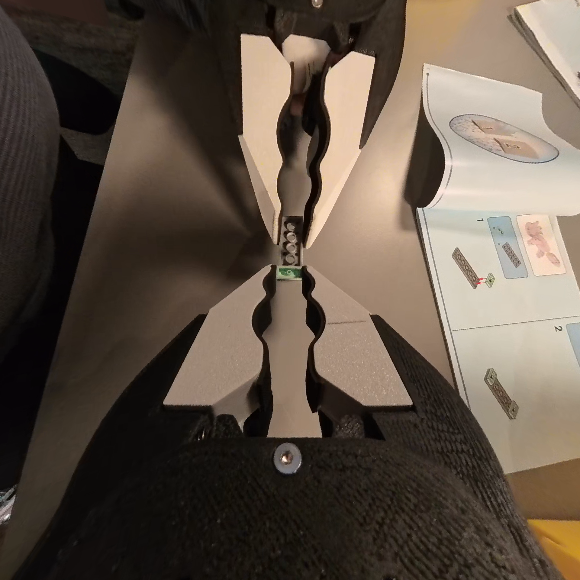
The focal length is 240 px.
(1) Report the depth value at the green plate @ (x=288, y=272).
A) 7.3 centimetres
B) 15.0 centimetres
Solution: B)
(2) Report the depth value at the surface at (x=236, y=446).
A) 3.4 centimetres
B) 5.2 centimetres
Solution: B)
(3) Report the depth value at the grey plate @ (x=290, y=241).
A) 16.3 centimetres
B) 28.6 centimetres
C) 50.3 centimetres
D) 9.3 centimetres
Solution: A)
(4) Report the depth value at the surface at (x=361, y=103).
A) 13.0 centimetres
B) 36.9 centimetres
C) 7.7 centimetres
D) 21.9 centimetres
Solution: A)
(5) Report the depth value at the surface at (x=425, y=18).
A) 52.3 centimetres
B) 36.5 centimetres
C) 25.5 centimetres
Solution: C)
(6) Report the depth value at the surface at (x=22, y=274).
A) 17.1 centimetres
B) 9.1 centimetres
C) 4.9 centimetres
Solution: A)
